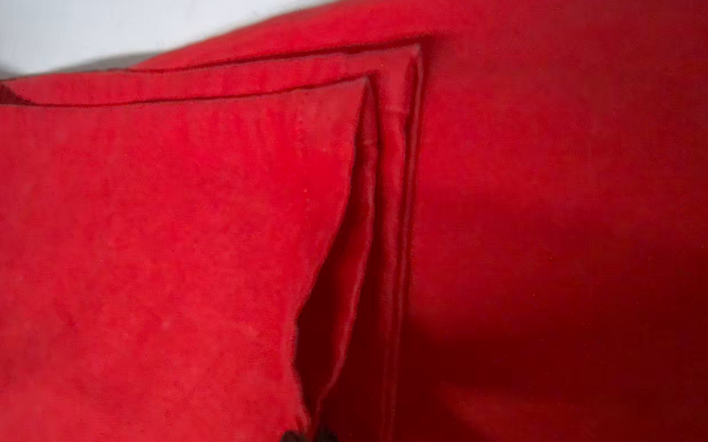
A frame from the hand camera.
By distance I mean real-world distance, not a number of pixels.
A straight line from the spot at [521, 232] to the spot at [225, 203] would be 8.3 centimetres long.
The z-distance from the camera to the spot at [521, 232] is 9.8 centimetres.
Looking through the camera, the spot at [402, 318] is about 11.0 centimetres away.
